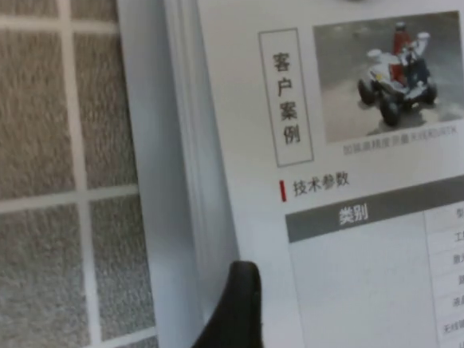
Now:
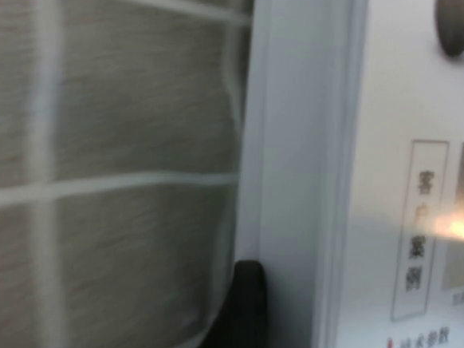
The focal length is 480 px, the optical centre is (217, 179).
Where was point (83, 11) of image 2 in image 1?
out of view
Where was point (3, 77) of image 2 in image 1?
out of view
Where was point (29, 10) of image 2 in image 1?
out of view
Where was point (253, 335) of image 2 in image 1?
on the gripper
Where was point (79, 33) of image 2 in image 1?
out of view
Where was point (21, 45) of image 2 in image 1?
out of view
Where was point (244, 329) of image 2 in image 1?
on the gripper
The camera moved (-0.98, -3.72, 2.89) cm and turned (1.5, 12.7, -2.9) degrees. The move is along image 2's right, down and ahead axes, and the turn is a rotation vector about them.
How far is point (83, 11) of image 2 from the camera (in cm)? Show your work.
Same point in image 1: out of view, so can't triangulate
Depth by eye ~ 10.5 cm
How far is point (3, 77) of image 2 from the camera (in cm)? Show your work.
Same point in image 1: out of view, so can't triangulate
Depth by eye ~ 9.5 cm
